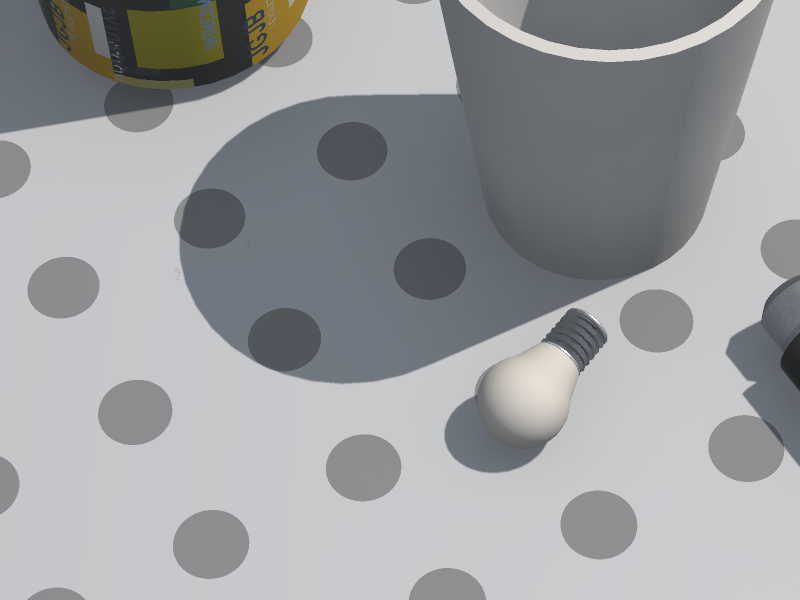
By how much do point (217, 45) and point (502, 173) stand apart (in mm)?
87

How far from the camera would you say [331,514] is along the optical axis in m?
0.64

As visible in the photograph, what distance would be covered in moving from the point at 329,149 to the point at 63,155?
0.07 meters

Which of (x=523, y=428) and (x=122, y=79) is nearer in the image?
(x=523, y=428)

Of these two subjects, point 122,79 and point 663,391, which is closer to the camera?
point 663,391

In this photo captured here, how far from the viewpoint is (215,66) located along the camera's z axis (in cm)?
68.8

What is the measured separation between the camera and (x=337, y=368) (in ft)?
2.15

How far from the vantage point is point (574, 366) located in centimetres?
63.8

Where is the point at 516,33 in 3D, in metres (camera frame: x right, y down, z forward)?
(0.024, -0.055, 0.576)

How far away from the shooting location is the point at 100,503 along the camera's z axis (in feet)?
2.10

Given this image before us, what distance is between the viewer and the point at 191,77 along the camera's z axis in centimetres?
68.9

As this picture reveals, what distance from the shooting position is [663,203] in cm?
63.7

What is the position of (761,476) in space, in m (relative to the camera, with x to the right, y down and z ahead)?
(0.082, 0.040, 0.638)

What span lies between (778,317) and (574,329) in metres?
0.05

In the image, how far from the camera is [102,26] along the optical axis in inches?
26.58

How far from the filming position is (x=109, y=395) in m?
0.66

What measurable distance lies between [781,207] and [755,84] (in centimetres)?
3.7

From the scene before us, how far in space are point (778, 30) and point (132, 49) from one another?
0.531 ft

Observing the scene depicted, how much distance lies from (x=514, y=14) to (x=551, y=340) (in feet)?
0.26

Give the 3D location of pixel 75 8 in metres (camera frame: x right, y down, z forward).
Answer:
(-0.078, -0.070, 0.675)
